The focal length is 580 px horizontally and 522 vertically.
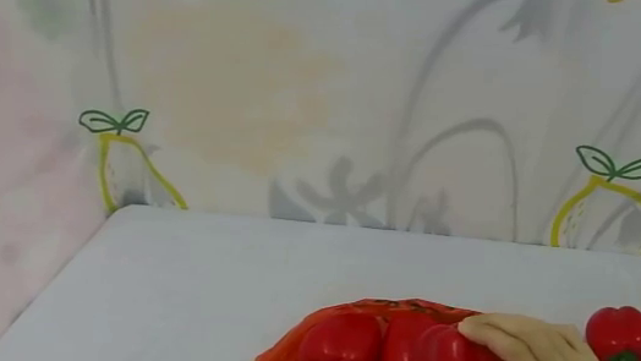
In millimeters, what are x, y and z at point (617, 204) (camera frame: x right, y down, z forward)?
(337, 31, 607)

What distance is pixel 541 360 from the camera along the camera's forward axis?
0.335 meters

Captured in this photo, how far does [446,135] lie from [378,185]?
4.45 inches

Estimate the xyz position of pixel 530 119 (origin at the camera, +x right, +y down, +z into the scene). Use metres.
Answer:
(0.220, -0.072, 0.580)

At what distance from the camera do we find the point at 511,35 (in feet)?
1.737

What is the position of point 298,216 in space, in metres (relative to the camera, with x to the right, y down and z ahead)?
(-0.024, 0.049, 0.745)

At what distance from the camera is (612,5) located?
0.485 metres

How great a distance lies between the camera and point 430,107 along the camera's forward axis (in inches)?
23.67

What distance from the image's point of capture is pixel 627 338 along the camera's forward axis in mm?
488

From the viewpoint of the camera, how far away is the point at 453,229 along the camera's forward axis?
0.697 m

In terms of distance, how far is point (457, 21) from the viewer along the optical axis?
0.532 metres

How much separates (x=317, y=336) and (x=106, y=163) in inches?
15.43

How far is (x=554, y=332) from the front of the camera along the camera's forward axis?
35.2cm

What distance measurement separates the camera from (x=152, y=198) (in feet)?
2.620
